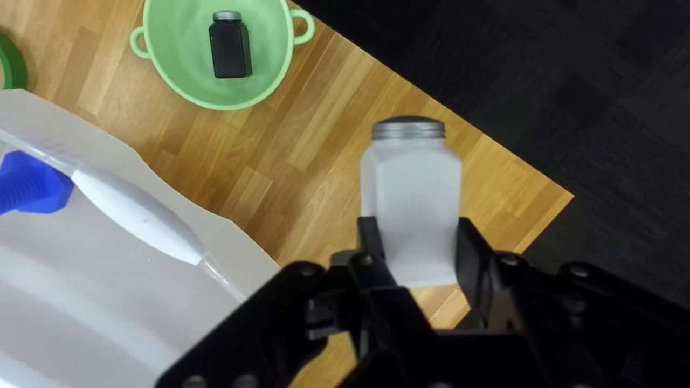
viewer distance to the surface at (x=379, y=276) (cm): 11.8
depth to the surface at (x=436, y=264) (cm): 15.6
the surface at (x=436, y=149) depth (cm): 15.2
